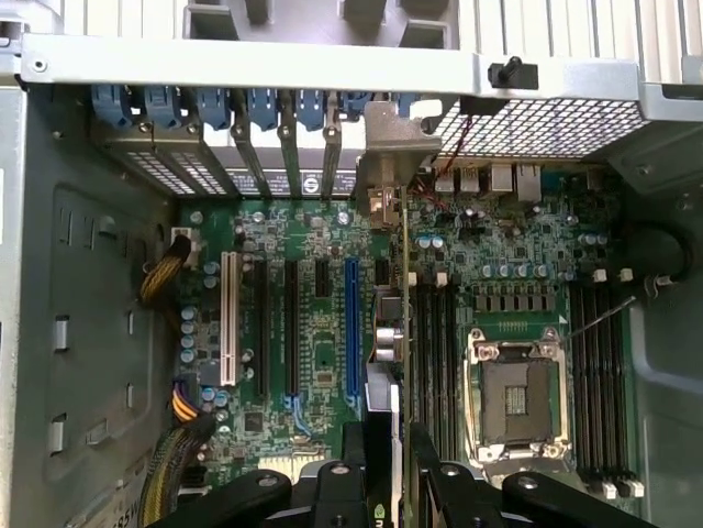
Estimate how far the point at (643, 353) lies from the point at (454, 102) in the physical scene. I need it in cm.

~24.6 cm

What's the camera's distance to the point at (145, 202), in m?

~0.249 m

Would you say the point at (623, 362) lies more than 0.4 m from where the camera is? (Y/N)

N

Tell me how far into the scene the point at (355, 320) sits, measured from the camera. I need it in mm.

~293 mm

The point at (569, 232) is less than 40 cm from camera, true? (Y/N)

Y

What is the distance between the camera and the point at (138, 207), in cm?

~24.0 cm

